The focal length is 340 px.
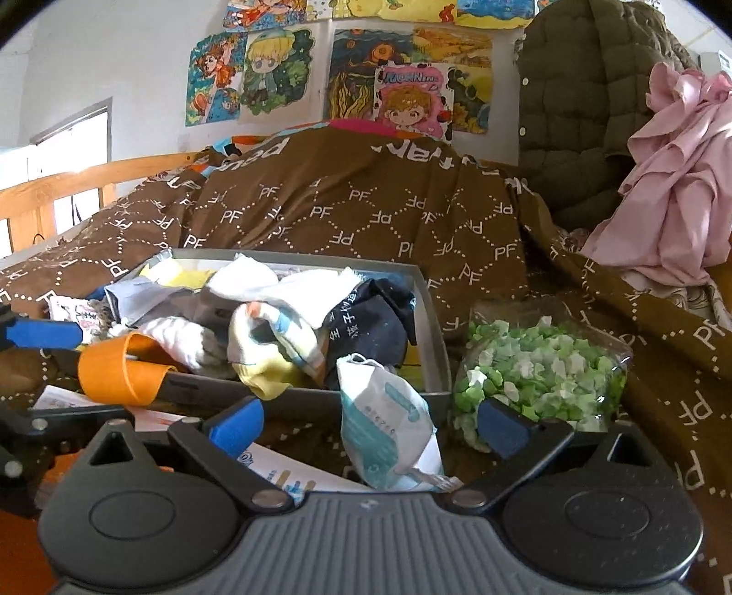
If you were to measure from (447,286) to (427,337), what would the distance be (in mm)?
112

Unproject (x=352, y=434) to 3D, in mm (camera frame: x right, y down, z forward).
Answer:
(-10, 61, 172)

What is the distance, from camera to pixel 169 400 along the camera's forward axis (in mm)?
214

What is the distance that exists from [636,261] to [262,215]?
0.540 meters

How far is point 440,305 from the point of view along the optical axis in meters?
0.353

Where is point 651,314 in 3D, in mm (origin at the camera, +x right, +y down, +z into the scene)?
(256, -3, 231)

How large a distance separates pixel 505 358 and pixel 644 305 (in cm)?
17.8

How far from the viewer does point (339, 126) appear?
658mm

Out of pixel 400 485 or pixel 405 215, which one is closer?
pixel 400 485

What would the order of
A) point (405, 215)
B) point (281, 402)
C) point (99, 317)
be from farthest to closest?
point (405, 215)
point (99, 317)
point (281, 402)

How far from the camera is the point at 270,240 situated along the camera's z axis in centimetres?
48.2

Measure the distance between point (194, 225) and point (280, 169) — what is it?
18.8 cm

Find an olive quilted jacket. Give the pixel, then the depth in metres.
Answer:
[576, 105], 0.516 metres

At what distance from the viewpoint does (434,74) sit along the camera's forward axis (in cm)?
85.2

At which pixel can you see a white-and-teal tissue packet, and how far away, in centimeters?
(389, 430), 15.4 centimeters

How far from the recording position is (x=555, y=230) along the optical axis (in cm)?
54.1

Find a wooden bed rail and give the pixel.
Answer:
(68, 182)

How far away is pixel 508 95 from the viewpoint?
84.9cm

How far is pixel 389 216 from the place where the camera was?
0.519 m

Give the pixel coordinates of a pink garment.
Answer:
(676, 182)

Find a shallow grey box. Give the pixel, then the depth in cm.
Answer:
(427, 320), 32.0 cm

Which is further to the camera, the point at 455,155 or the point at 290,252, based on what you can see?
the point at 455,155
